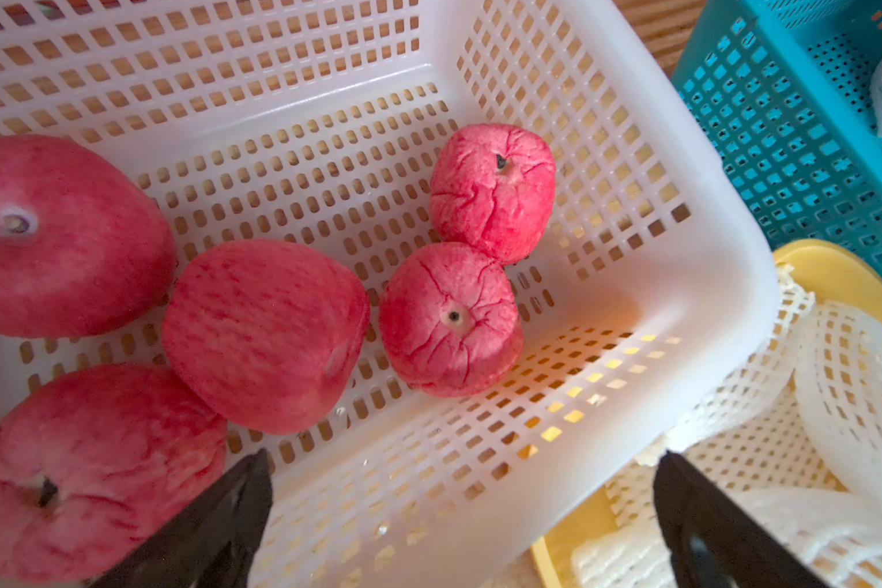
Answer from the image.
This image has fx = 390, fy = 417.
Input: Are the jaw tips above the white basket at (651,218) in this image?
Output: no
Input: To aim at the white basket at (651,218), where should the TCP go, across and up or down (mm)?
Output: right 92, up 17
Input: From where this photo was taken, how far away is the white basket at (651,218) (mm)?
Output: 189
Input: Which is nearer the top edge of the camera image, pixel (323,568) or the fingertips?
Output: the fingertips
